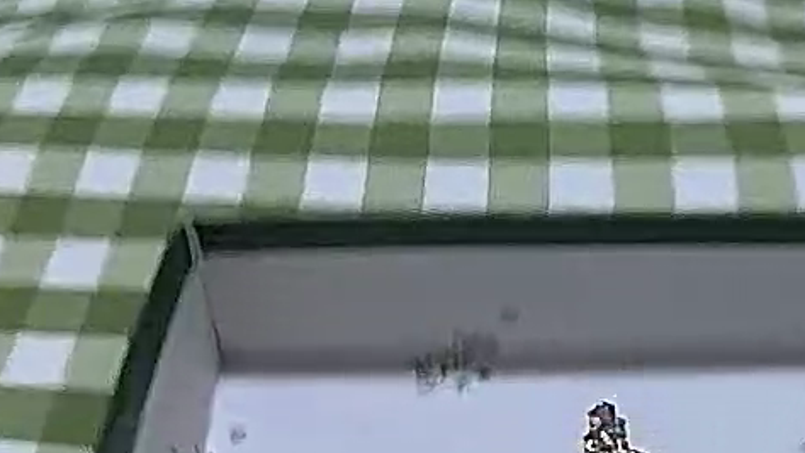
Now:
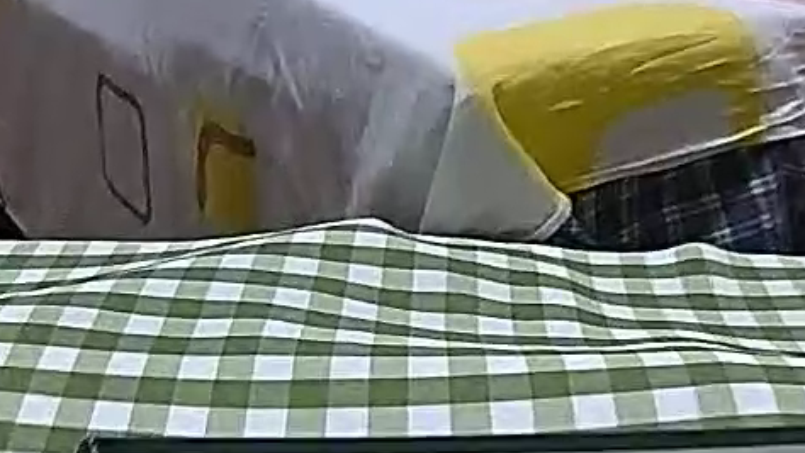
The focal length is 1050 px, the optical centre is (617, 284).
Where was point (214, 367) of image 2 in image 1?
[372, 102]
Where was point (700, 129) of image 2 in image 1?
out of view
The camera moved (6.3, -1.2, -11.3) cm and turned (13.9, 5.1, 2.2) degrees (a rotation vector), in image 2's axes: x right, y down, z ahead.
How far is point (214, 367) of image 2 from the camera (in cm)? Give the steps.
Same point in image 1: (372, 102)
Lens distortion: too large to triangulate
Depth by eye ~ 36.7 cm
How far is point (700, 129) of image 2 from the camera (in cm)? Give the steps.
Same point in image 1: out of view, so can't triangulate
Depth by eye ~ 61.2 cm
